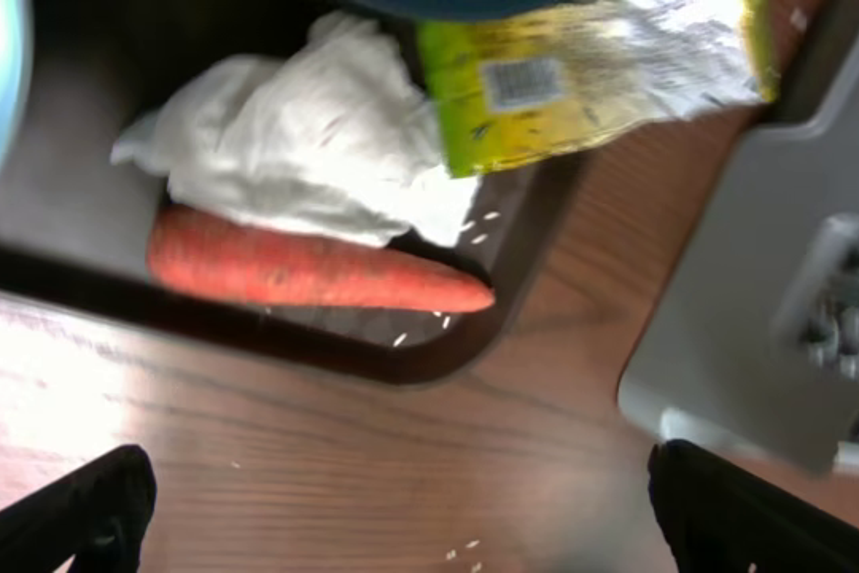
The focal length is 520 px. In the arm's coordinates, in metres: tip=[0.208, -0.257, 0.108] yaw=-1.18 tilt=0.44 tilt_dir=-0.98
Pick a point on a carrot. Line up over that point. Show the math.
Carrot: pixel (217, 260)
Going straight down, the gripper lands at: (280, 291)
Gap right in the image ≈ -0.019 m
Gap up in the image ≈ 0.012 m
Image right, in the arm's axes = (cos(yaw), sin(yaw)) = (cos(-1.18), sin(-1.18)) = (0.381, -0.925)
Image up, in the arm's axes = (-sin(yaw), cos(yaw)) = (0.925, 0.381)
Move = gap right * image right + gap up * image up = -0.019 * (0.381, -0.925) + 0.012 * (0.925, 0.381) = (0.004, 0.022) m
Goal = tip + move = (0.208, -0.257) + (0.004, 0.022) = (0.212, -0.235) m
Length of the move = sqrt(0.004^2 + 0.022^2) = 0.022 m
Lined up already (within 0.02 m)? 0.022 >= 0.02, so no
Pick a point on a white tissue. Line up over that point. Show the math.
White tissue: pixel (295, 142)
Going straight down, the gripper lands at: (280, 291)
Gap right in the image ≈ 0.008 m
Gap up in the image ≈ 0.049 m
Image right, in the arm's axes = (cos(yaw), sin(yaw)) = (cos(-1.18), sin(-1.18)) = (0.381, -0.925)
Image up, in the arm's axes = (-sin(yaw), cos(yaw)) = (0.925, 0.381)
Move = gap right * image right + gap up * image up = 0.008 * (0.381, -0.925) + 0.049 * (0.925, 0.381) = (0.048, 0.011) m
Goal = tip + move = (0.208, -0.257) + (0.048, 0.011) = (0.256, -0.246) m
Length of the move = sqrt(0.048^2 + 0.011^2) = 0.049 m
Lined up already (within 0.02 m)? 0.049 >= 0.02, so no
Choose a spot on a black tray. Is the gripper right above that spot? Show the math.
Black tray: pixel (46, 247)
Going straight down, the gripper lands at: (280, 291)
Gap right in the image ≈ -0.069 m
Gap up in the image ≈ 0.017 m
Image right, in the arm's axes = (cos(yaw), sin(yaw)) = (cos(-1.18), sin(-1.18)) = (0.381, -0.925)
Image up, in the arm's axes = (-sin(yaw), cos(yaw)) = (0.925, 0.381)
Move = gap right * image right + gap up * image up = -0.069 * (0.381, -0.925) + 0.017 * (0.925, 0.381) = (-0.011, 0.070) m
Goal = tip + move = (0.208, -0.257) + (-0.011, 0.070) = (0.197, -0.187) m
Length of the move = sqrt((-0.011)^2 + 0.070^2) = 0.071 m
Lined up (within 0.02 m)? 0.071 >= 0.02, so no
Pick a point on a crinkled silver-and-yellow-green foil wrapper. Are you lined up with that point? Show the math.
Crinkled silver-and-yellow-green foil wrapper: pixel (549, 78)
Going straight down, the gripper lands at: (280, 291)
Gap right in the image ≈ 0.102 m
Gap up in the image ≈ 0.069 m
Image right, in the arm's axes = (cos(yaw), sin(yaw)) = (cos(-1.18), sin(-1.18)) = (0.381, -0.925)
Image up, in the arm's axes = (-sin(yaw), cos(yaw)) = (0.925, 0.381)
Move = gap right * image right + gap up * image up = 0.102 * (0.381, -0.925) + 0.069 * (0.925, 0.381) = (0.103, -0.068) m
Goal = tip + move = (0.208, -0.257) + (0.103, -0.068) = (0.311, -0.325) m
Length of the move = sqrt(0.103^2 + (-0.068)^2) = 0.123 m
Lined up (within 0.02 m)? 0.123 >= 0.02, so no
